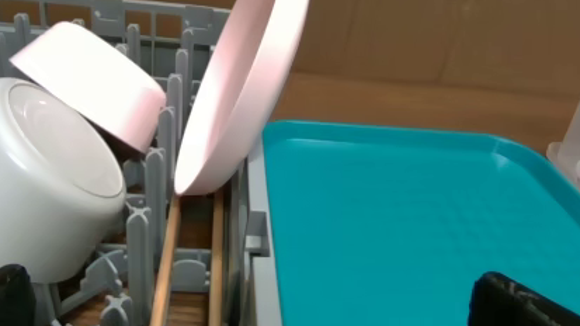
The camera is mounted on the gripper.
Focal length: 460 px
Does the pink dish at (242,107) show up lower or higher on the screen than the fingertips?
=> higher
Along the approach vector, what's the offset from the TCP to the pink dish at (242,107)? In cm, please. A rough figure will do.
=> 14
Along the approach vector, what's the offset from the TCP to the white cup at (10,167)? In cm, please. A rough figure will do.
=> 10
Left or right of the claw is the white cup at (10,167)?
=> left
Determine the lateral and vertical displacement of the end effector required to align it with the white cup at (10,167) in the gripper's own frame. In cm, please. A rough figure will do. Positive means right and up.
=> (-11, -3)
